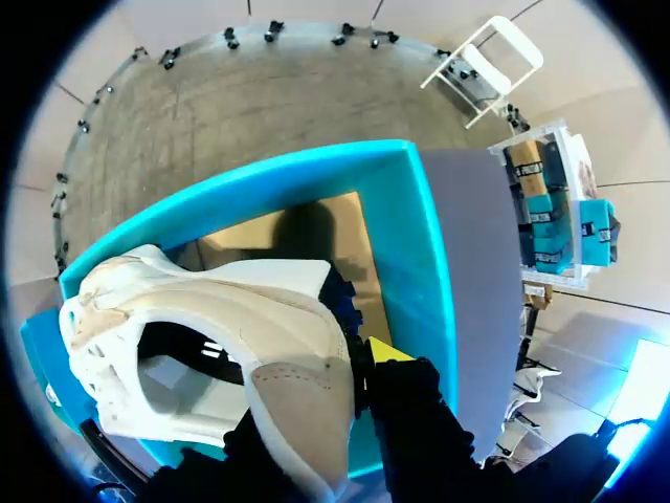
Question: Report the depth value at point <213, 157>.
Answer: 0.870 m

Question: How far into the scene is point <403, 163>, counting from the camera?
Answer: 0.144 m

Question: Let me check the distance from point <478, 146> to point <403, 163>.
Answer: 1.606 m

